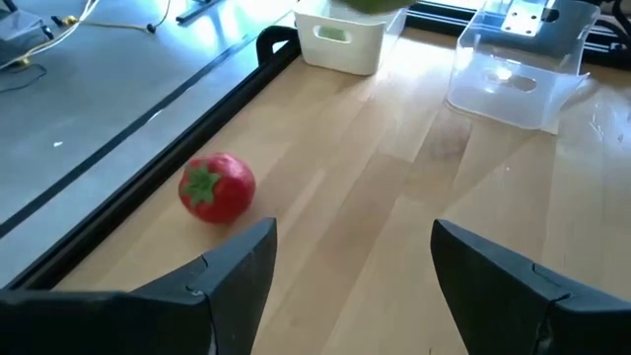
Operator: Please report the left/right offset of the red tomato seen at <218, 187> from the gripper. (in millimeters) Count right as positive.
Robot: -102
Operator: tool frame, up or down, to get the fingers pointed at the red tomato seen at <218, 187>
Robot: down
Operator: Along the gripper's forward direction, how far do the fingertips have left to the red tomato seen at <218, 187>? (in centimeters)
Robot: 17.5
